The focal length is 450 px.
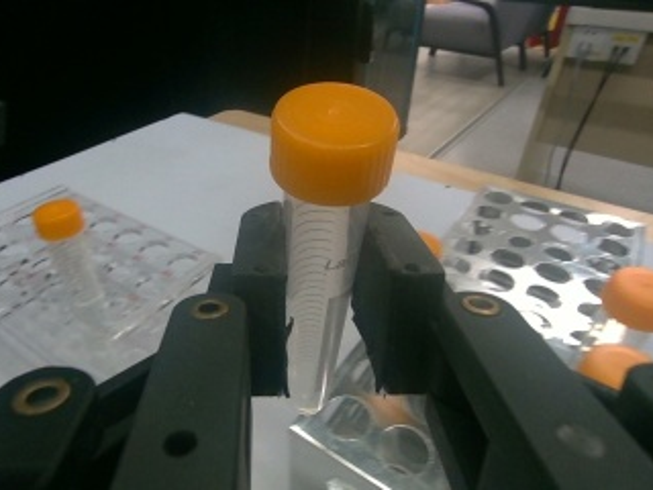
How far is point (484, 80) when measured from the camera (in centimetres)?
346.1

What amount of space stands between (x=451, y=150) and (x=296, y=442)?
2.34m

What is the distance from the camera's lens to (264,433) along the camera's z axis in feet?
0.80

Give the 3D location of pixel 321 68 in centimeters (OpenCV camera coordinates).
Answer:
(-2.0, -58.7, 147.6)

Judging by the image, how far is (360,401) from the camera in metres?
0.18

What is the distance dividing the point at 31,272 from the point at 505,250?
10.72 inches

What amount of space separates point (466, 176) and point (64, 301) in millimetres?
469

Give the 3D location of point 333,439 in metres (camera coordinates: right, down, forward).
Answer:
(0.002, 0.072, 0.165)

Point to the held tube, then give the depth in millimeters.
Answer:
[327,235], 79 millimeters

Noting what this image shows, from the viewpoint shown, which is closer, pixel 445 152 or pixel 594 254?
pixel 594 254

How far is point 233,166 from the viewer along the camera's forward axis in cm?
50.7

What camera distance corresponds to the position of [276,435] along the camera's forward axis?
0.24 metres

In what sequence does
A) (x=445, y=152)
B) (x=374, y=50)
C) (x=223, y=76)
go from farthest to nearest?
1. (x=445, y=152)
2. (x=374, y=50)
3. (x=223, y=76)

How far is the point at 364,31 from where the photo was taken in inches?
57.69

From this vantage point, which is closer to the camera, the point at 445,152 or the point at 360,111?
the point at 360,111

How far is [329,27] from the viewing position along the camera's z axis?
140.4 centimetres

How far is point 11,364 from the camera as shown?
0.27 metres

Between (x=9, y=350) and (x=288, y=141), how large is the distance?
306mm
